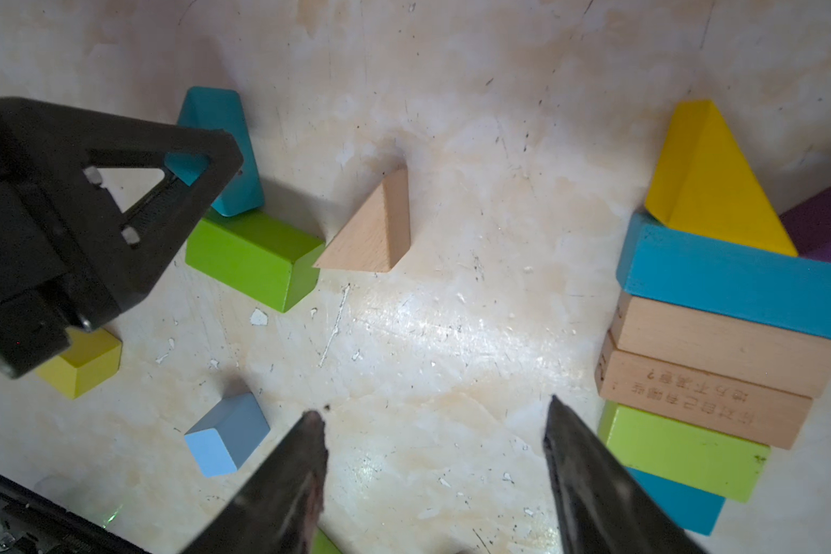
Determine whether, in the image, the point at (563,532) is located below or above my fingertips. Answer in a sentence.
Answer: In the image, the point at (563,532) is below the fingertips.
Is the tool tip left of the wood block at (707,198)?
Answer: yes
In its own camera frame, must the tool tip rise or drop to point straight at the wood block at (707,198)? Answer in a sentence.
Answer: For the jaws to point directly at the wood block at (707,198), the camera frame direction is up.
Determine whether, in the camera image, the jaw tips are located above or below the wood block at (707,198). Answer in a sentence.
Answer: In the camera image, the jaw tips are below the wood block at (707,198).
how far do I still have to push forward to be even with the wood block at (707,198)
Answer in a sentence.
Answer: The approach-axis offset between the TCP and the wood block at (707,198) is 0.051 m.
